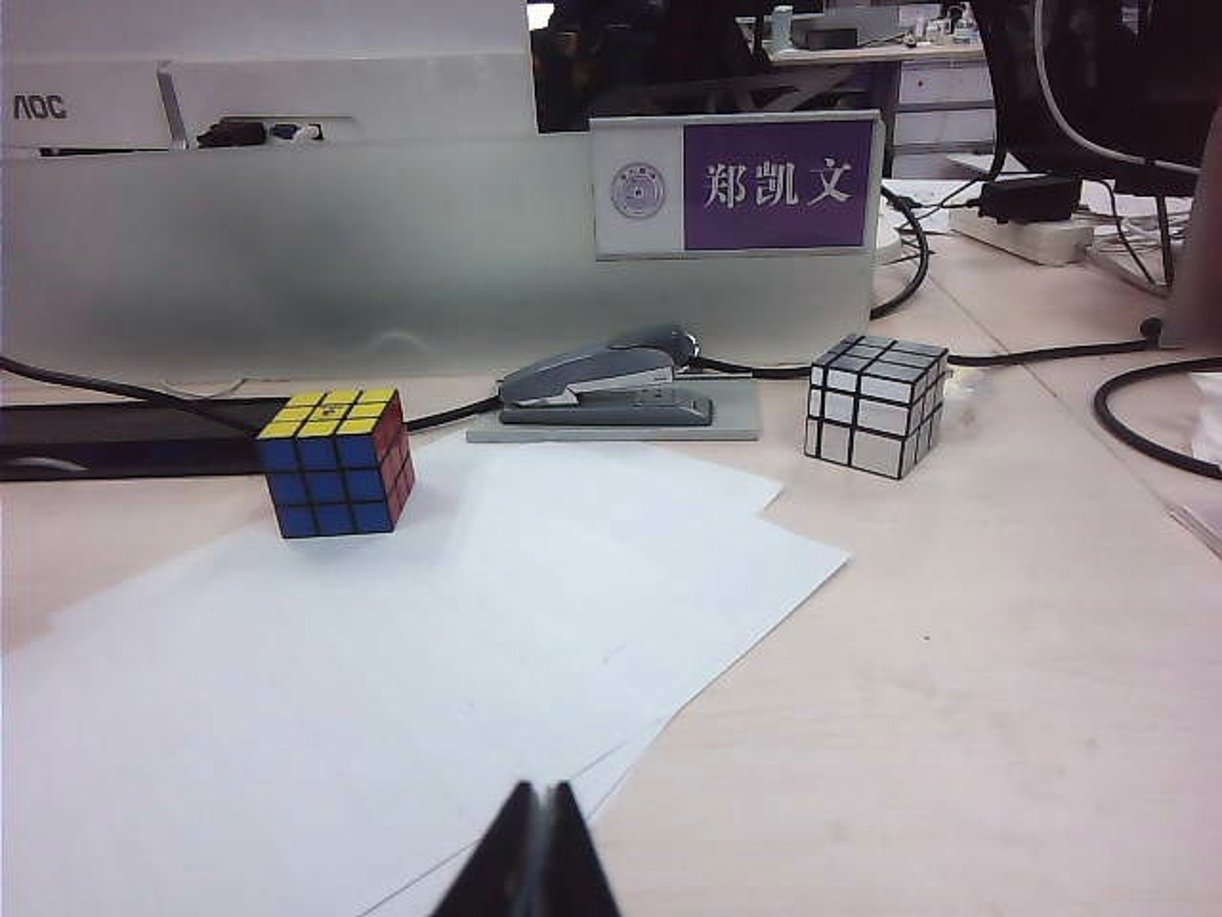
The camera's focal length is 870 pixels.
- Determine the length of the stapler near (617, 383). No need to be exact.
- About 11 centimeters, I think.
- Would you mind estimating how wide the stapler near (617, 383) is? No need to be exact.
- Looks like 5 centimeters.
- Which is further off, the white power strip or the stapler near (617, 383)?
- The white power strip is further.
